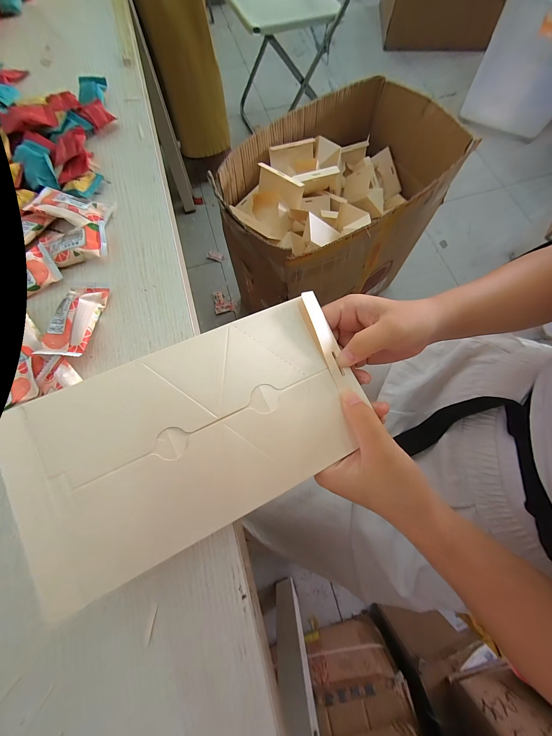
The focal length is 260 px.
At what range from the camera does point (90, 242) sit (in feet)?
0.805

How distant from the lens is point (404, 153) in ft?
2.494

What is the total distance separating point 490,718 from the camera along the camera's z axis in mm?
417

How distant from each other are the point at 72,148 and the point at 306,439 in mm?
381

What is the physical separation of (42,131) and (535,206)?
1688mm

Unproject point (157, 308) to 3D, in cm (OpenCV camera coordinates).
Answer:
(-10.9, -5.4, 23.8)

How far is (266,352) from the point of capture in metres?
0.203

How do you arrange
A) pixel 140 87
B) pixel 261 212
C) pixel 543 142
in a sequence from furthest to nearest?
pixel 543 142
pixel 261 212
pixel 140 87

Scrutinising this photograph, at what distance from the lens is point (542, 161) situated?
3.992 ft

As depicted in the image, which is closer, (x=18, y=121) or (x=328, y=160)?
(x=18, y=121)

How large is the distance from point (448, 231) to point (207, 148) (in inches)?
41.84

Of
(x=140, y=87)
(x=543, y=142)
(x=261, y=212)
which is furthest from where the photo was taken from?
(x=543, y=142)

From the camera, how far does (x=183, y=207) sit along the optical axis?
1.183m

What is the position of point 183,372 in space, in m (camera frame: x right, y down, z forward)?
(-0.067, 0.003, 0.188)

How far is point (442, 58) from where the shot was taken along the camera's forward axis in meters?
1.463

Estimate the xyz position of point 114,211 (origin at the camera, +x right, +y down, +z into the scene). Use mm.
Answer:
(-170, -163, 272)

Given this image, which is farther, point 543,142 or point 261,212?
point 543,142

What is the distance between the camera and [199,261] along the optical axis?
1101 millimetres

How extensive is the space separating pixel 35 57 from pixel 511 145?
1.799m

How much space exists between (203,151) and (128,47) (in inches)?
33.92

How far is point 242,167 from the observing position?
644 millimetres

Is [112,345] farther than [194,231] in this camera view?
No

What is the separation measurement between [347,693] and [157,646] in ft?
1.976
